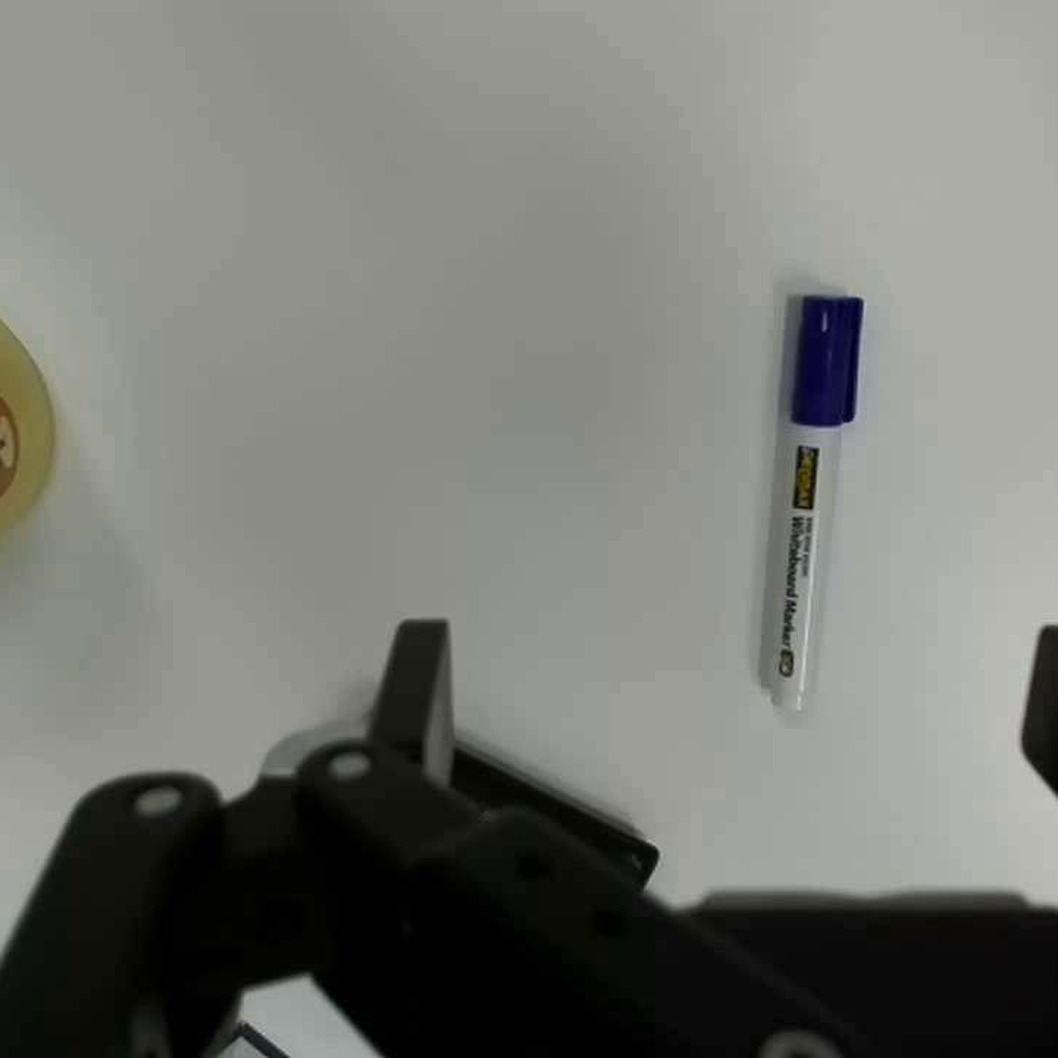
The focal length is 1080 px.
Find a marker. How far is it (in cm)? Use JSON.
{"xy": [828, 313], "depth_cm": 31.5}
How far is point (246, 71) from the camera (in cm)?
30.3
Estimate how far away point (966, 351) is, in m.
0.33
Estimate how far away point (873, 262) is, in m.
0.32
